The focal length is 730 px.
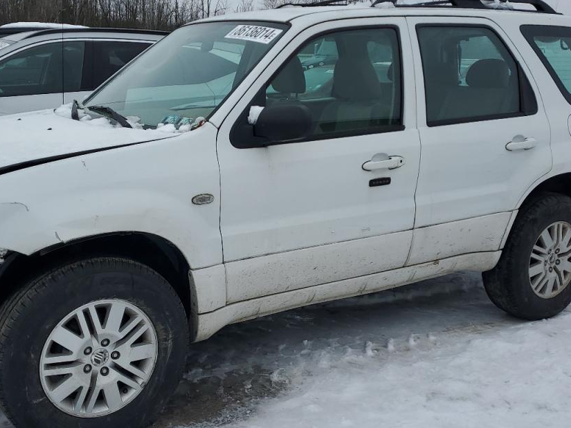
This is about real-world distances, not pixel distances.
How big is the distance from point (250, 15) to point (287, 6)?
69 cm

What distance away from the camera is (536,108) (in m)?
4.57

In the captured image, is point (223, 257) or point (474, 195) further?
point (474, 195)

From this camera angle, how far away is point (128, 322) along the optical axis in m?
3.23

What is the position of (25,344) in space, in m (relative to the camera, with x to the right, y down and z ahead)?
(-1.06, 0.54, 2.95)

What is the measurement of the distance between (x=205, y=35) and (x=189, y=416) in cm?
213

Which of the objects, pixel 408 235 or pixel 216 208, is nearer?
pixel 216 208

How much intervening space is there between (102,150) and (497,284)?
9.07 feet

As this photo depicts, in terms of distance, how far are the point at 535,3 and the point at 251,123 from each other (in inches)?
103

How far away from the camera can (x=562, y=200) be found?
4763mm

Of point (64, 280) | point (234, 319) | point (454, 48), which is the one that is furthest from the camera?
point (454, 48)

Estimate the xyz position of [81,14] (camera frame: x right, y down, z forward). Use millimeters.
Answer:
(-7891, -7710, 27721)

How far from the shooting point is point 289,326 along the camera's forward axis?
4.76m

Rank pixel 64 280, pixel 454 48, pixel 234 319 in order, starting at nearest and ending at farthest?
pixel 64 280 → pixel 234 319 → pixel 454 48

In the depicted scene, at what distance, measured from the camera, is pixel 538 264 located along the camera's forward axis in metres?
4.78

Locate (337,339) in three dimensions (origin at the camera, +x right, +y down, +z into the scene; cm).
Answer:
(32, 77, 455)

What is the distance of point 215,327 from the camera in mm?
3616

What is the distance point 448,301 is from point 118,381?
2.86 metres

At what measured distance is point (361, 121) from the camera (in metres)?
3.90

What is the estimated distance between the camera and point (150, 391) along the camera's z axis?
3.32 m

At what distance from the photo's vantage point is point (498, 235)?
4553 millimetres

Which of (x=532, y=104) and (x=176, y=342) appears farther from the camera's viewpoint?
(x=532, y=104)

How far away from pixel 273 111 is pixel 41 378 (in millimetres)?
1545
